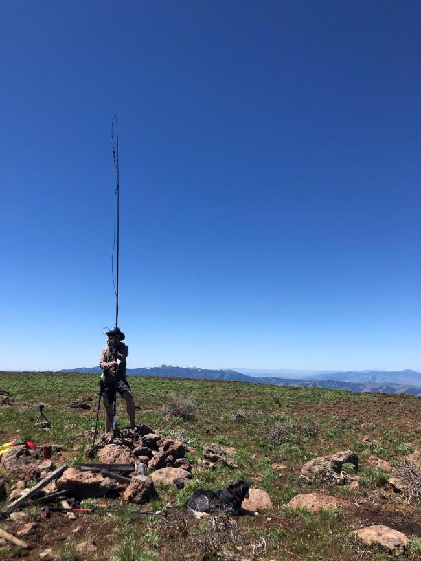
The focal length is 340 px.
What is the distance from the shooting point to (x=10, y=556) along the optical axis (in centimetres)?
398

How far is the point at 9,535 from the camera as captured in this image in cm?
429

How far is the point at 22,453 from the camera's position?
7047 mm

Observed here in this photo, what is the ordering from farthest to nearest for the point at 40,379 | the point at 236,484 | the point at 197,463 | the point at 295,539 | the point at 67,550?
the point at 40,379 → the point at 197,463 → the point at 236,484 → the point at 295,539 → the point at 67,550

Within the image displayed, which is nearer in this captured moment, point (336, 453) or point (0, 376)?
point (336, 453)

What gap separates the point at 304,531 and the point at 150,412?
11364 millimetres

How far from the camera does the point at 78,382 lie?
31.0 metres

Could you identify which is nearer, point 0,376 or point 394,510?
point 394,510

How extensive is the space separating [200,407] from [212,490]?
12988mm

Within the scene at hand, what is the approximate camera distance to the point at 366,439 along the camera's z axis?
12562 mm

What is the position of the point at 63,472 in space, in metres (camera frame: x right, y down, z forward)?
(-2.68, 3.49, 6.13)

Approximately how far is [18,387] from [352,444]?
77.5 feet

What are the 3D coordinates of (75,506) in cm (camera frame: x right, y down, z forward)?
(-219, 367, 545)

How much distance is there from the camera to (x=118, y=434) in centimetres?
859

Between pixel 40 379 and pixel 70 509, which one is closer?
pixel 70 509

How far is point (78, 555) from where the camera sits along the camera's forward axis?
165 inches

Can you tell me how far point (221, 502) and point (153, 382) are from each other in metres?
30.5

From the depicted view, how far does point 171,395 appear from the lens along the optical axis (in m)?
23.2

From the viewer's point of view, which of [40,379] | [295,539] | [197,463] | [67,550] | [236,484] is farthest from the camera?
[40,379]

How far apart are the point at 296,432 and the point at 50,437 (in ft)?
28.8

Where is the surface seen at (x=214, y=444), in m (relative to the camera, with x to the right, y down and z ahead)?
(0.12, 4.70, 9.60)

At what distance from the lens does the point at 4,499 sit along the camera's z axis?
541 centimetres

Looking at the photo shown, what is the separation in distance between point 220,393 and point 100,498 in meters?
22.0
